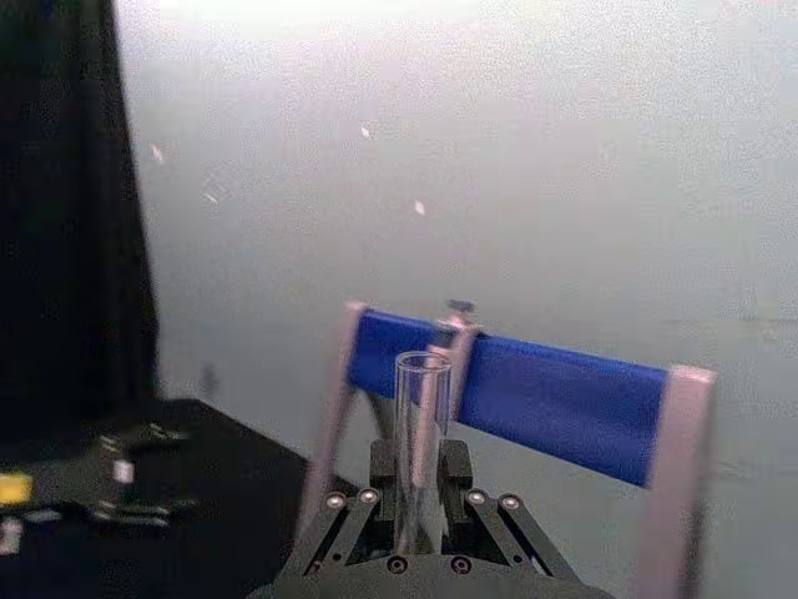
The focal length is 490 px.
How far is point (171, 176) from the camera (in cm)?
87.3
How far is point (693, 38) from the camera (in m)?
0.339
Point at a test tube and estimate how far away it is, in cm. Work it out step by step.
Position in the image: (425, 377)
Opposite edges: (397, 452), (441, 453)
Span in pixels = √((441 − 397)² + (453 − 452)²) = 44 px
Actual span ≈ 1.3 cm
Depth = focal length × actual span / span in pixels = 490 × 1.3 / 44 = 14.5 cm
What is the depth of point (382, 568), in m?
0.099
